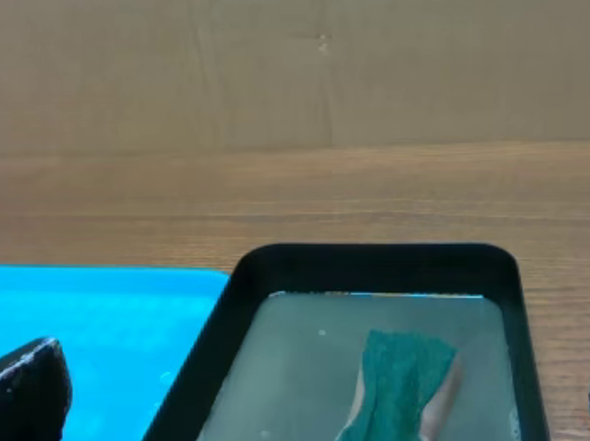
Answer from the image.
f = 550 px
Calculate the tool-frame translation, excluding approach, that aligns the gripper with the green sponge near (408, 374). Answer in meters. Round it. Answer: right 0.04 meters; down 0.15 meters
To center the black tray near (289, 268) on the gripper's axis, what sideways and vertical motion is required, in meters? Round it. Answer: left 0.03 meters; down 0.16 meters
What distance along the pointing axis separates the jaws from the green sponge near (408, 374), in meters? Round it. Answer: 0.15 meters
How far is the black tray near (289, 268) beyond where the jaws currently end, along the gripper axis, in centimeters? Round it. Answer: 26 centimeters
